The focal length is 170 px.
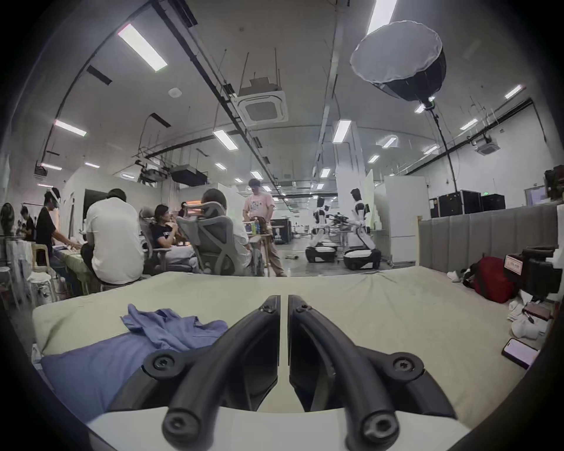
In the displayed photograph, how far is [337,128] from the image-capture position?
150.76 inches

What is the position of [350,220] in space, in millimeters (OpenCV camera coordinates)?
(1224, -97, 2860)

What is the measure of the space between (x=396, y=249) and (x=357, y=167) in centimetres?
401.5

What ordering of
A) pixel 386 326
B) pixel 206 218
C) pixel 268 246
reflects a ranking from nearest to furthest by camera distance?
1. pixel 386 326
2. pixel 206 218
3. pixel 268 246

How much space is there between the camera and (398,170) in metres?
6.03

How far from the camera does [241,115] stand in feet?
9.93

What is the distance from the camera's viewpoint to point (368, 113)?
4.64 meters

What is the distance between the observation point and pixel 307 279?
40.26 inches

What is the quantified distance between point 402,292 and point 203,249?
4.419 ft

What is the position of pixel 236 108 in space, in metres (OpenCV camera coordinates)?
(-0.923, -2.389, 2.776)

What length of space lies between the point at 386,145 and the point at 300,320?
314.46 inches

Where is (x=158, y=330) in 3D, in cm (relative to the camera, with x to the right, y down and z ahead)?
(-37.3, 31.6, 34.8)

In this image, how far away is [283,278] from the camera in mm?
1052

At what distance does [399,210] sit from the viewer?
8.979ft

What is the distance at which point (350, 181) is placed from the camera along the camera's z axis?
226.32 inches

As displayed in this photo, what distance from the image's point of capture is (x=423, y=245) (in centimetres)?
92.7

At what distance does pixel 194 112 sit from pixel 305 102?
3672 mm

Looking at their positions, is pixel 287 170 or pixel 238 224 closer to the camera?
pixel 238 224

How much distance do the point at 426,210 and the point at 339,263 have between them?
223.8 centimetres

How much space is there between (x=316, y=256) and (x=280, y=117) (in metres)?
3.30

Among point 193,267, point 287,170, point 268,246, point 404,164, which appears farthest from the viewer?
point 287,170

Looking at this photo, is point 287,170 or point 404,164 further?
point 287,170

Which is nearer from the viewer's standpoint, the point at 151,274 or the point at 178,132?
the point at 151,274
